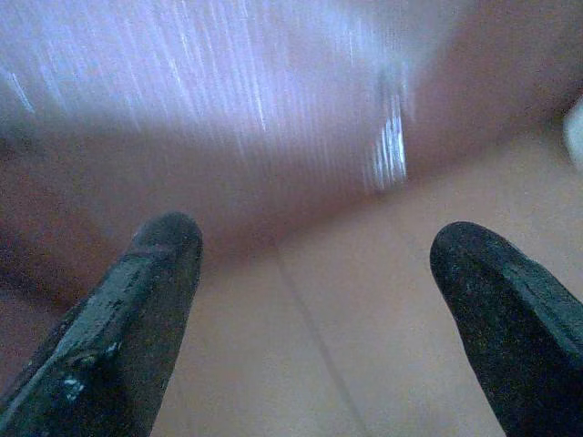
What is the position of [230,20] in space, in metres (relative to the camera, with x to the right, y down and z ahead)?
(-0.053, -0.167, 0.305)

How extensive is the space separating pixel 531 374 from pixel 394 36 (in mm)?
385

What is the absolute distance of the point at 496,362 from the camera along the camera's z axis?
7.5 centimetres

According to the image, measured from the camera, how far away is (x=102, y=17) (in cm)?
26.9

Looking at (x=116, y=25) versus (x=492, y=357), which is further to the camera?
(x=116, y=25)

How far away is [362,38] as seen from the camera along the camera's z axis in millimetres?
367

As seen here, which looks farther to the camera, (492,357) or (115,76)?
(115,76)

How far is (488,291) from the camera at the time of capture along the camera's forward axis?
0.077 m

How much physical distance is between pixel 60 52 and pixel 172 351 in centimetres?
29.9

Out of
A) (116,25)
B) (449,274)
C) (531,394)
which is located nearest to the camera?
(531,394)

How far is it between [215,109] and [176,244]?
339mm

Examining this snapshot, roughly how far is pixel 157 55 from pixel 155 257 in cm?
29.1

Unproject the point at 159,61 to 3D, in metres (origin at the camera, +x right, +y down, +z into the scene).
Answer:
(-0.117, -0.137, 0.317)

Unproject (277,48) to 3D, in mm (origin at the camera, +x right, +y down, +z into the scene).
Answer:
(-15, -161, 345)

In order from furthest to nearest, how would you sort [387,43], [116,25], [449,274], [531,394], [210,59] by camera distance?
[387,43], [210,59], [116,25], [449,274], [531,394]

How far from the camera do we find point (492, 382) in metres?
0.077

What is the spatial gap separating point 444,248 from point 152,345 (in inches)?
2.93

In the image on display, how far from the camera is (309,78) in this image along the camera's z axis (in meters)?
0.398

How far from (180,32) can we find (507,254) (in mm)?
307

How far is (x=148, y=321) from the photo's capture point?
2.58 inches

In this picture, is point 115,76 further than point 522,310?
Yes

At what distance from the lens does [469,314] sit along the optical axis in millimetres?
85

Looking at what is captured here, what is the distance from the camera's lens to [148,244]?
80 millimetres
